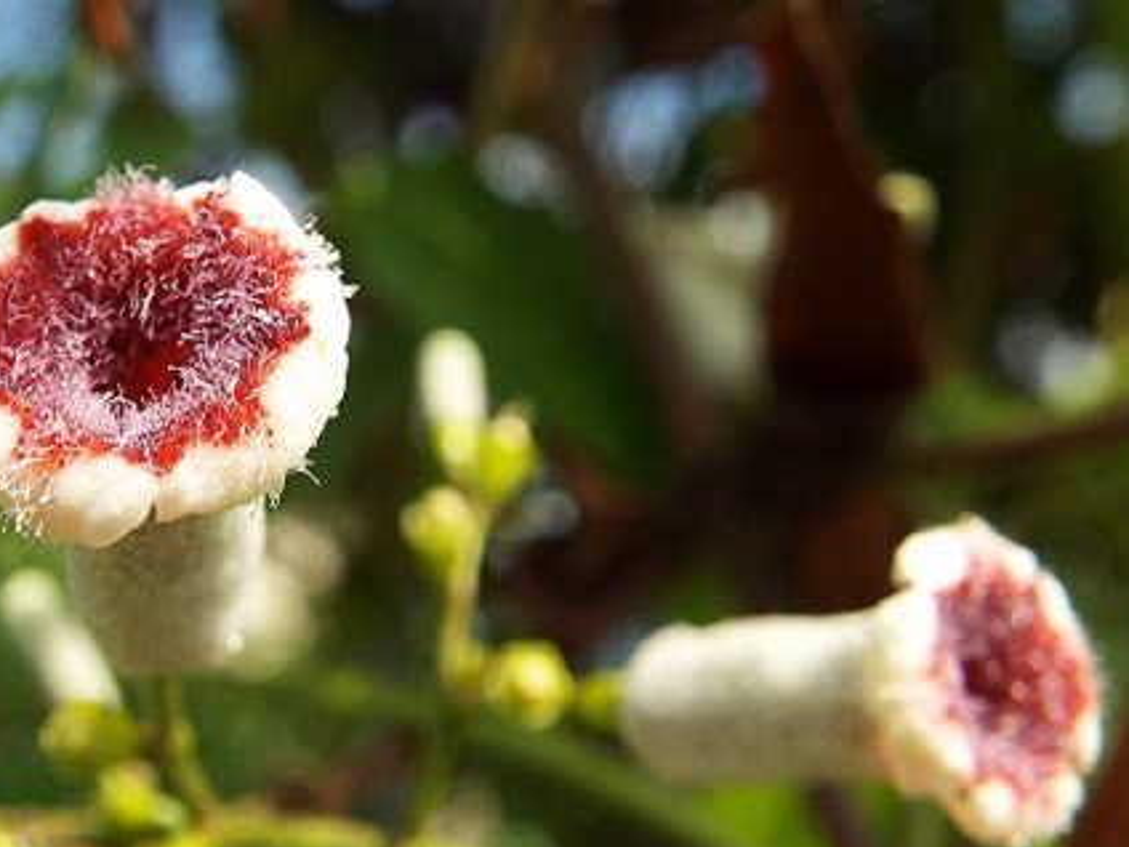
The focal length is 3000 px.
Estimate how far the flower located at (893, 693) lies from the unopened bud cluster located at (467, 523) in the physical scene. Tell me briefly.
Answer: That's roughly 1.5cm.
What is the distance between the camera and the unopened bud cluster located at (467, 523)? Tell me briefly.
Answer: The unopened bud cluster located at (467, 523) sits about 7.6cm away.
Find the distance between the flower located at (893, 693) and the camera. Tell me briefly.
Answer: It's roughly 6.6cm from the lens.
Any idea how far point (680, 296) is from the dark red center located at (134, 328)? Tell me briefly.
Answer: Around 4.0cm.
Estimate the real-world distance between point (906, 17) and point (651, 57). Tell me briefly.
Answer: Around 1.2cm, point to point.
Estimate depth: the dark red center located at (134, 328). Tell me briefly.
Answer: 5.9cm or so.
